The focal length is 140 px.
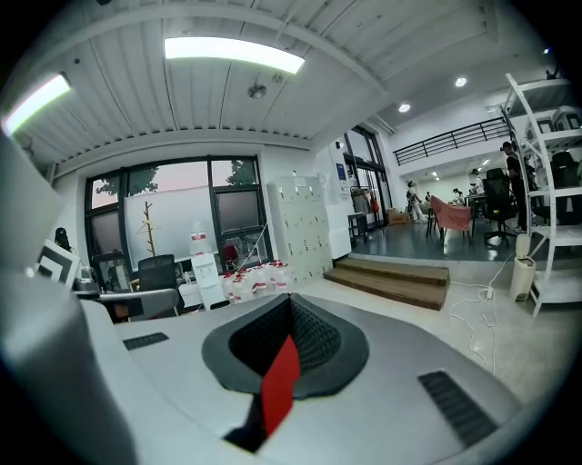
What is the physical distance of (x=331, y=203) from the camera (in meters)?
2.877

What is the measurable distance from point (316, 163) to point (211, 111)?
7.546 ft

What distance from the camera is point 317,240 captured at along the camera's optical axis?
226.6cm

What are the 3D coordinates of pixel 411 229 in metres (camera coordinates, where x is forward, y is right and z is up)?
(3.229, 3.447, -0.004)

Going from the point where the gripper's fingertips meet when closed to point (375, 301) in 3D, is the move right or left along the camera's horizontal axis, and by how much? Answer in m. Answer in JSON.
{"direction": "right", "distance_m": 0.993}

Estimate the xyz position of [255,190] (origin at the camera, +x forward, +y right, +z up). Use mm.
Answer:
(2565, -680, 752)

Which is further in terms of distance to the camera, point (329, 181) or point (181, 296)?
point (329, 181)

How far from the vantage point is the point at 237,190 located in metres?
2.394

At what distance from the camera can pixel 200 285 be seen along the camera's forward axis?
152.2 cm

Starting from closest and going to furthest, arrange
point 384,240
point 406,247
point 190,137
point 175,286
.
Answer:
1. point 175,286
2. point 190,137
3. point 406,247
4. point 384,240

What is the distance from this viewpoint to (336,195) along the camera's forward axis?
3145 millimetres

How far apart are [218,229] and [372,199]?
4202mm

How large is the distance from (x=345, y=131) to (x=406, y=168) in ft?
17.688

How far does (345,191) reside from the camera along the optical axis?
3.318 metres

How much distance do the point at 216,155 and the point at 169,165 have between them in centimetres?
89.3

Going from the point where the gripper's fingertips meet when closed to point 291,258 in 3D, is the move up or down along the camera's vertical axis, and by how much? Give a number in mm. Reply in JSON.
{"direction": "down", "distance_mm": 382}

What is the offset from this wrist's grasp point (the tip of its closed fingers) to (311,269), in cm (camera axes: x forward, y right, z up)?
(206.8, 33.4, -59.8)

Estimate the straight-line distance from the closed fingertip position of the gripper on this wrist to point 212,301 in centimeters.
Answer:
201.0

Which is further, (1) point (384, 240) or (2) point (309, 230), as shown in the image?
(1) point (384, 240)

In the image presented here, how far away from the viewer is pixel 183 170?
1.972m

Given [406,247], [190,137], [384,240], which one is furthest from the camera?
[384,240]

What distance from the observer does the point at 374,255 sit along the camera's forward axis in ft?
6.984

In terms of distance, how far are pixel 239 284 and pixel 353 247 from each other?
2375 mm

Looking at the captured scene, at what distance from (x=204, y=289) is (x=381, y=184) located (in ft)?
21.374

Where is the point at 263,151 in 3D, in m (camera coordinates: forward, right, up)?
(2.389, -0.530, 1.481)

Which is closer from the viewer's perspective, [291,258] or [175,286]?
[175,286]

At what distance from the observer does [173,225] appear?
1.881 m
